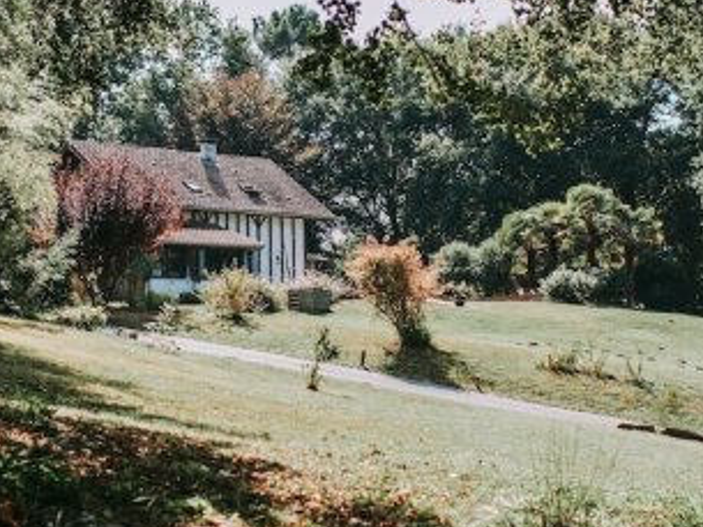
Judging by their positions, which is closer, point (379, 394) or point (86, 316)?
point (379, 394)

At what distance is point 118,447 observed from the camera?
7.51 meters

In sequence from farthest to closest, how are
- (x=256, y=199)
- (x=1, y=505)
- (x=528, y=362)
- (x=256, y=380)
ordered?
(x=256, y=199), (x=528, y=362), (x=256, y=380), (x=1, y=505)

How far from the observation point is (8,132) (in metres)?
28.1

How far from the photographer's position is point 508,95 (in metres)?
9.08

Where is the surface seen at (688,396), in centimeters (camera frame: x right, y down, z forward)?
(783, 311, 2294)

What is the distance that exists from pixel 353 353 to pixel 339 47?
1844 centimetres

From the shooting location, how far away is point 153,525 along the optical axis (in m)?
5.29

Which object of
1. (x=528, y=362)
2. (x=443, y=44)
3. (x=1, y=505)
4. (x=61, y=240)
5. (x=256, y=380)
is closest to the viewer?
(x=1, y=505)

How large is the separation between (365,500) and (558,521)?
1.46 meters

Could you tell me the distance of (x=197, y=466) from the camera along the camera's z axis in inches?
287

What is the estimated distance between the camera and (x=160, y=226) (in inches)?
1291

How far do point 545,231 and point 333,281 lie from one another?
13.3 m

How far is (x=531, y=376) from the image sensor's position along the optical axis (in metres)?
24.3

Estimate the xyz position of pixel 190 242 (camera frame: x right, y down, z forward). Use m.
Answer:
(-7.72, -1.00, 45.71)

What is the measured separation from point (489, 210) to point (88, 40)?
63.0m

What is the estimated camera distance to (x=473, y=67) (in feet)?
32.0

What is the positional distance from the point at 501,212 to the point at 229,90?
857 inches

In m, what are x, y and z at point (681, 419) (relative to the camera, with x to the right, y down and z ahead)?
(7.12, 3.39, 21.30)

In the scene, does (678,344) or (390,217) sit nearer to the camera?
(678,344)

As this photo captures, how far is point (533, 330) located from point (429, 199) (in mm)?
37413

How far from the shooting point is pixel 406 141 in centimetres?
7406
